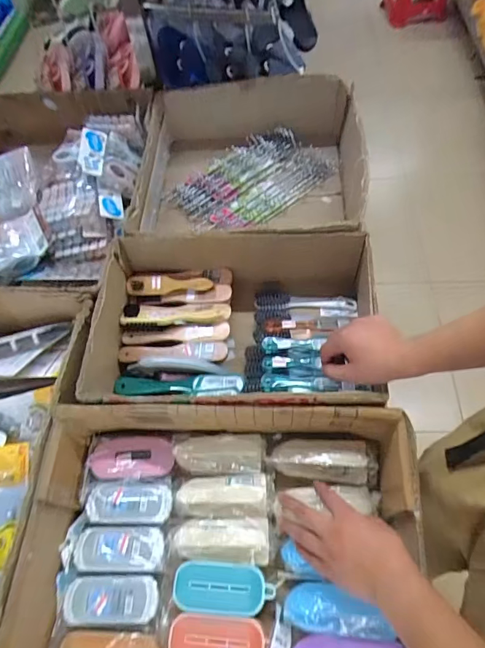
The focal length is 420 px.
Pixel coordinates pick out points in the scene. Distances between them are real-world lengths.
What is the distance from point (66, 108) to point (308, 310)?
0.84 metres

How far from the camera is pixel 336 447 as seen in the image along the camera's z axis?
626 mm

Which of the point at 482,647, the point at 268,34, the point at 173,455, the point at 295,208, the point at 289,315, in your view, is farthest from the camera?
the point at 268,34

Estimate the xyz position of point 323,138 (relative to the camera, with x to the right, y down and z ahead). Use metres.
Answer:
(0.203, -0.466, 1.054)

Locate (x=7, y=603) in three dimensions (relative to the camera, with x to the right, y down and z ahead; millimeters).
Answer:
(-286, 339, 508)

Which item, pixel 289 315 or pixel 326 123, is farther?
pixel 326 123

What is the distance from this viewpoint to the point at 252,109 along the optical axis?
98.0cm

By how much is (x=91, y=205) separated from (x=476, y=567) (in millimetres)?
912

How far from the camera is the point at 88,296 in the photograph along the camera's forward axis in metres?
0.71

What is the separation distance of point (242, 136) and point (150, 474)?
0.86m

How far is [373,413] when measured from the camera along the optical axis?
56.3 centimetres

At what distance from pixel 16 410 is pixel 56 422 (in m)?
0.13

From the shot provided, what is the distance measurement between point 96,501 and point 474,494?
512 mm

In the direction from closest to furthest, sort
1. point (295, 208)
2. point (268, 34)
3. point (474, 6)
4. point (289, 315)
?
1. point (289, 315)
2. point (295, 208)
3. point (268, 34)
4. point (474, 6)

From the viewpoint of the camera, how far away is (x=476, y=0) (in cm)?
197.7

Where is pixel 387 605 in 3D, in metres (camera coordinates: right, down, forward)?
(0.139, 0.270, 0.402)

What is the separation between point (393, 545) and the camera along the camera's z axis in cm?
45.1

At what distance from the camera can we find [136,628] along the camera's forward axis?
0.56 meters

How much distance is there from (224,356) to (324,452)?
230mm

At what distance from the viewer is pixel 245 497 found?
1.972 ft

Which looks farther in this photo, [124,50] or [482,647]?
[124,50]

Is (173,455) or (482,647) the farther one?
(173,455)

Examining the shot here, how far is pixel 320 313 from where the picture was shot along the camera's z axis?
2.592 ft
